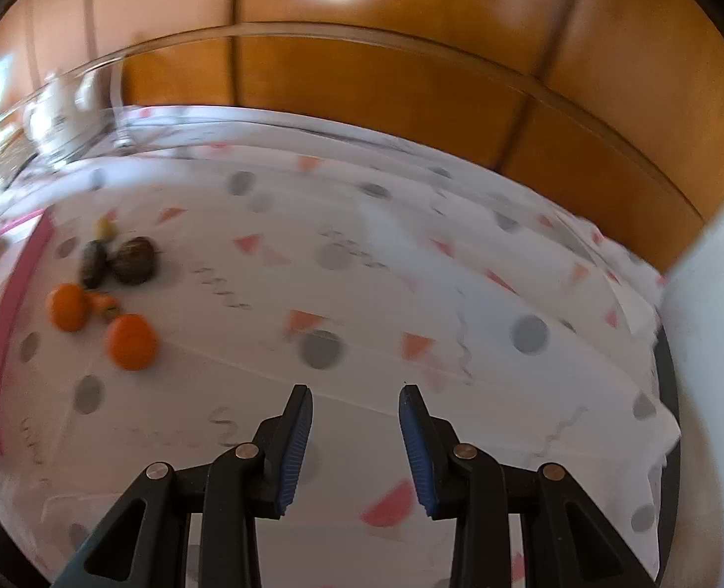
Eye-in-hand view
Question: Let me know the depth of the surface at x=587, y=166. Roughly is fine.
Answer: Approx. 29 cm

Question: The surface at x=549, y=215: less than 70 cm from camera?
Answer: Yes

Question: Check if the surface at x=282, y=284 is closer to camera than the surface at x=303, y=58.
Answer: Yes

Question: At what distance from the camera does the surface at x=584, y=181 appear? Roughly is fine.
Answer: Approx. 31 cm

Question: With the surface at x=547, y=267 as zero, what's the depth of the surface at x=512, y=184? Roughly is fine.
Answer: Approx. 7 cm

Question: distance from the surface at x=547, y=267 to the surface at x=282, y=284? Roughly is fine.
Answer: Approx. 26 cm

